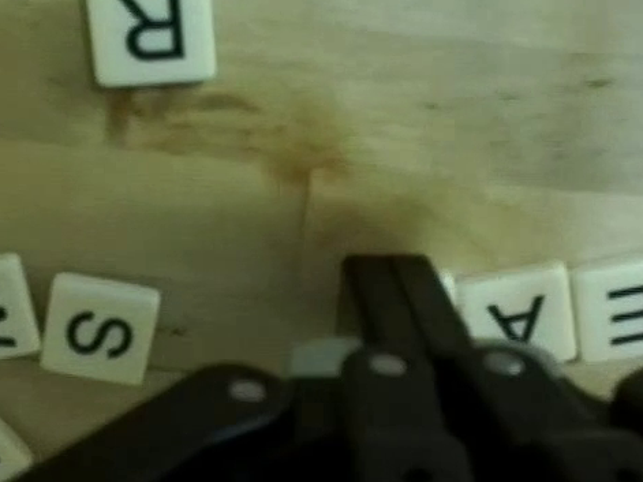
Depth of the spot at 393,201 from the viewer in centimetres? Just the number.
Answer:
17.1
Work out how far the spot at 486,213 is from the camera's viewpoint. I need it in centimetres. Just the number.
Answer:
17.3
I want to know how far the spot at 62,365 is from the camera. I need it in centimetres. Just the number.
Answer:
17.4
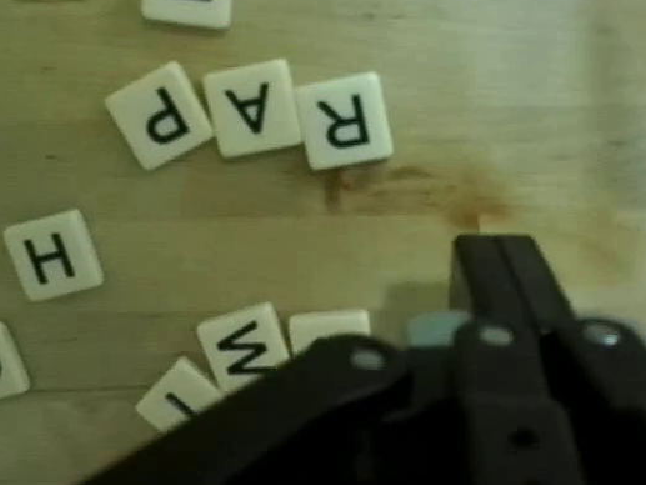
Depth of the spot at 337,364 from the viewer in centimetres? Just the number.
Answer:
11.9
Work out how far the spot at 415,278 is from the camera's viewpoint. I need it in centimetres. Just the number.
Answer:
21.1
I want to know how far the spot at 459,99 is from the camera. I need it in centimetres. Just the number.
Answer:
19.7
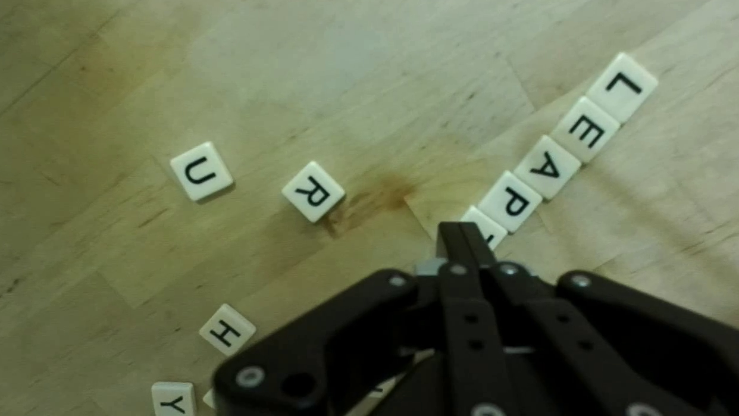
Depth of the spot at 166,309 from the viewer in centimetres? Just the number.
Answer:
19.7
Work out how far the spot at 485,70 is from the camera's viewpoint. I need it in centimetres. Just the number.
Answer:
16.1
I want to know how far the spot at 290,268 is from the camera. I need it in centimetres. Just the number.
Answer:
18.8
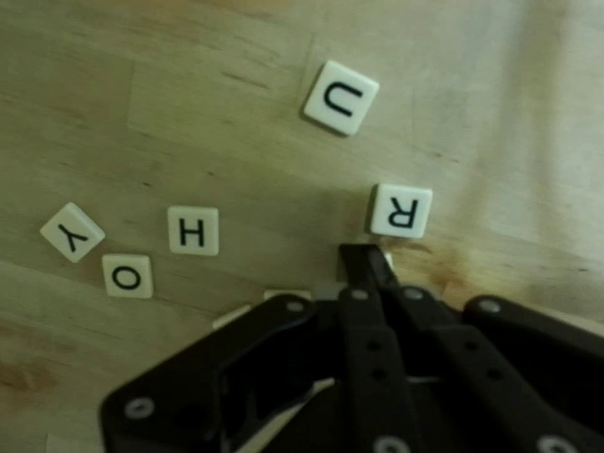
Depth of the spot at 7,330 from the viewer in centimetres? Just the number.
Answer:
19.9
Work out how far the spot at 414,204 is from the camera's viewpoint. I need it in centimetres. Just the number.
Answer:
16.3
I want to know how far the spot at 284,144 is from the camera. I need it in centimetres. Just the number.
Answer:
16.1
